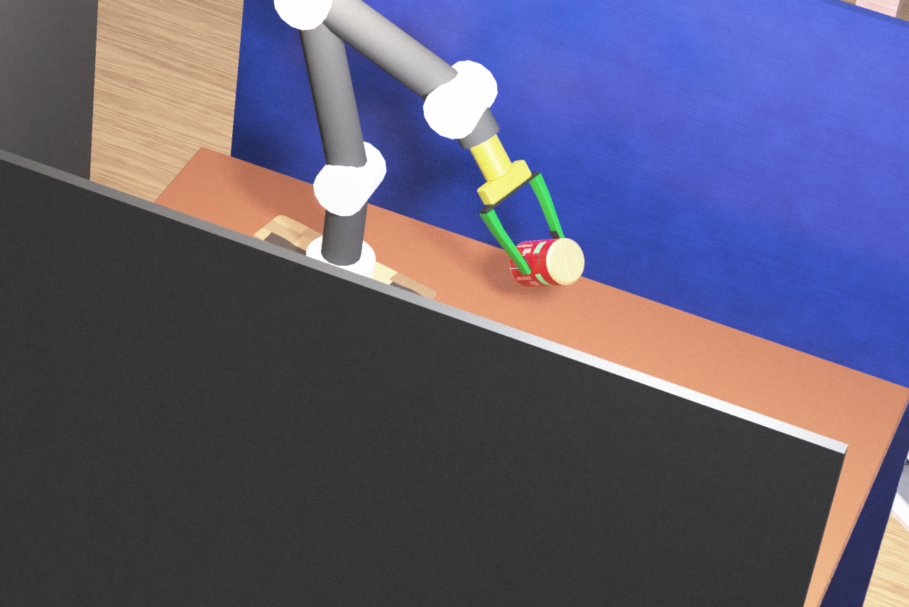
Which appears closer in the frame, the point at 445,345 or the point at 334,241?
the point at 445,345

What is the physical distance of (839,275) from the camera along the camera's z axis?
15.574 feet

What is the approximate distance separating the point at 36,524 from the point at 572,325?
953mm

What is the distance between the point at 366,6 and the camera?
4382mm

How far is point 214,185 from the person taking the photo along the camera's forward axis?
15.827 ft

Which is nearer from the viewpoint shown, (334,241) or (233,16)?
(334,241)

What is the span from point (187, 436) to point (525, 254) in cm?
72.3

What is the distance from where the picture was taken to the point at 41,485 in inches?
165.96

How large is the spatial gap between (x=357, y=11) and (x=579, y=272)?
0.542m

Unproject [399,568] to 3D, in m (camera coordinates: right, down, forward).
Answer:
(-0.078, 0.376, 4.027)

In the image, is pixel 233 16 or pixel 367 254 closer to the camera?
pixel 367 254

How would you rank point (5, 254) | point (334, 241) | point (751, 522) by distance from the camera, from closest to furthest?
point (751, 522), point (5, 254), point (334, 241)

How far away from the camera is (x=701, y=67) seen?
461.8cm

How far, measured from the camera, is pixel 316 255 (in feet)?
15.261

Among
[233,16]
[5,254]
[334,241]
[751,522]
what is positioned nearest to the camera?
[751,522]

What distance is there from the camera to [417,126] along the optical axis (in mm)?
4909

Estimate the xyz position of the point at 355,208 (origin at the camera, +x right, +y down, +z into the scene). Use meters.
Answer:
(-0.159, -0.152, 4.535)

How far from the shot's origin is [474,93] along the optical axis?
4.380 meters

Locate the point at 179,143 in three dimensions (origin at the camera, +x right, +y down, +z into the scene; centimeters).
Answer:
(-62.5, -36.4, 643.8)

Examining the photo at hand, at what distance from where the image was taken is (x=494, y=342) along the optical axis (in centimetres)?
372.2

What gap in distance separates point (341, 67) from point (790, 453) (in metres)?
1.148

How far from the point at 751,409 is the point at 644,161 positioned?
49.5cm

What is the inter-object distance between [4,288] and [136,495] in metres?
0.373
